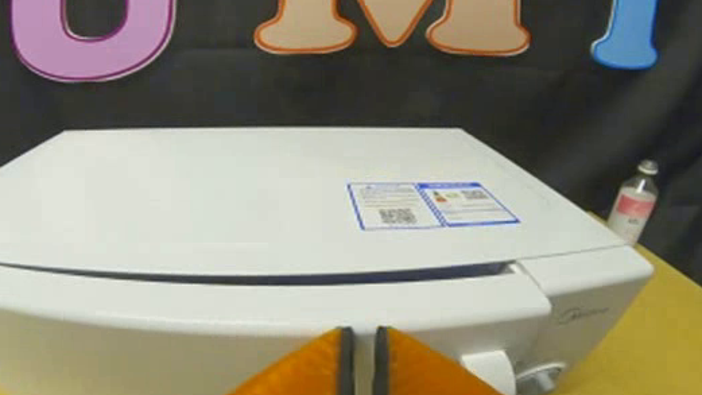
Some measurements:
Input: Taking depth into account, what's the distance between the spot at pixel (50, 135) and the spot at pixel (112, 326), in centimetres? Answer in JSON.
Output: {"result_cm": 55}
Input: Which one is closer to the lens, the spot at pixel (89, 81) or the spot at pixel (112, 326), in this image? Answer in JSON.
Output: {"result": "spot at pixel (112, 326)"}
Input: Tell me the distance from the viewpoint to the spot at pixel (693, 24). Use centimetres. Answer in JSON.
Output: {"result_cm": 43}
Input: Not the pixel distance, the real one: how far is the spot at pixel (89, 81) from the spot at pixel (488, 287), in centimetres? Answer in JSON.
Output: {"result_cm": 57}
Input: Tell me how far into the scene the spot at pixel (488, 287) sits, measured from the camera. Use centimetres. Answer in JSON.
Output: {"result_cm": 17}
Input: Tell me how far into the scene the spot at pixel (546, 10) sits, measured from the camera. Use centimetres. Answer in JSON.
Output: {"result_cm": 46}
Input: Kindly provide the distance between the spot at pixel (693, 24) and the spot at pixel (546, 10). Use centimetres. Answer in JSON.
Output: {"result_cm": 26}
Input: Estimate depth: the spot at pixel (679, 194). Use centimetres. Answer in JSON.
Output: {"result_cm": 56}
